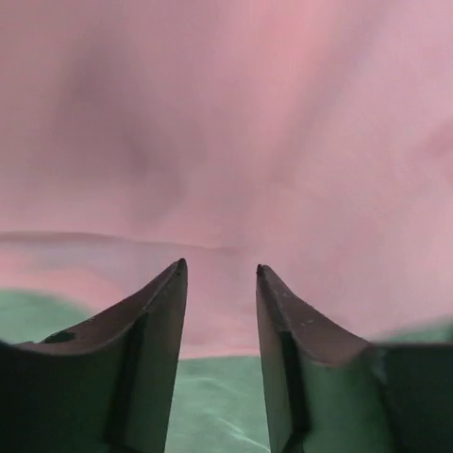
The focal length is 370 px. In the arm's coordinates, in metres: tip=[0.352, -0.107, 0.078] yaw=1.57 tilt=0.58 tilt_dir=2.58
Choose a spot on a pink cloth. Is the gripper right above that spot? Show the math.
Pink cloth: pixel (118, 137)
Where the gripper would land: (185, 214)
Error right in the picture ≈ -0.032 m
Error up in the picture ≈ 0.045 m
Picture right, in the arm's axes = (cos(yaw), sin(yaw)) = (cos(1.57), sin(1.57)) = (0.001, 1.000)
Picture up, in the arm's axes = (-sin(yaw), cos(yaw)) = (-1.000, 0.001)
Move = error right · picture right + error up · picture up = -0.032 · (0.001, 1.000) + 0.045 · (-1.000, 0.001) = (-0.045, -0.032) m
Goal = tip + move = (0.352, -0.107) + (-0.045, -0.032) = (0.307, -0.139) m
Distance to move = √((-0.045)² + (-0.032)²) = 0.055 m
Lined up (within 0.02 m)? 0.055 ≥ 0.02, so no
